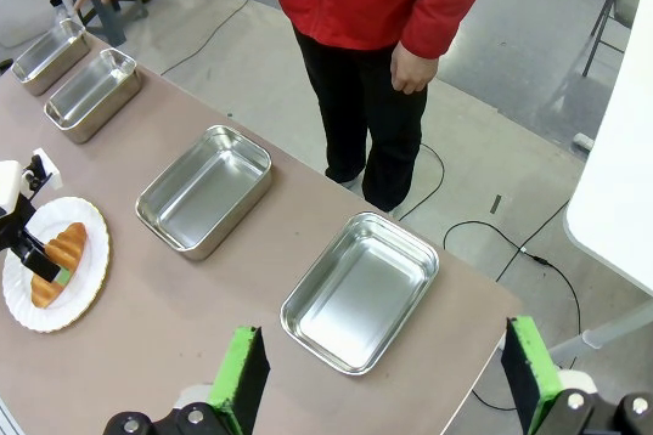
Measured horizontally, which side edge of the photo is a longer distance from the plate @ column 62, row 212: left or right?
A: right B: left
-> A: right
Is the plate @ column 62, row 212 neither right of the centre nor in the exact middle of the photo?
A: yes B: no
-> A: yes
